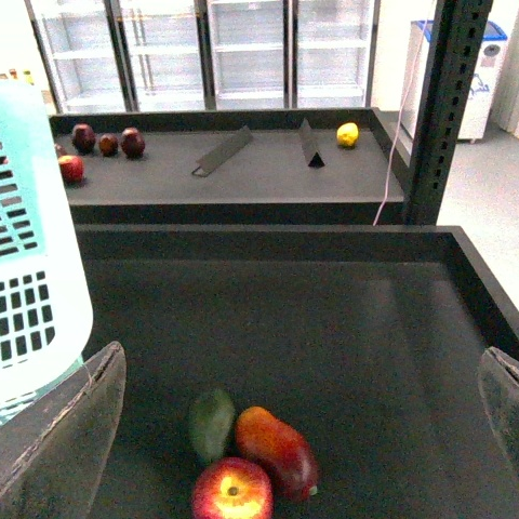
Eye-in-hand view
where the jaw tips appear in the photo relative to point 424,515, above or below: Above.
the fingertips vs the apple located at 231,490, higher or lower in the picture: Higher.
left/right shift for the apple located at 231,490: Left 4.1 centimeters.
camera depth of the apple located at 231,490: 41.1 centimeters.
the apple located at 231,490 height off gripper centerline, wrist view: Down 32.4 centimeters.
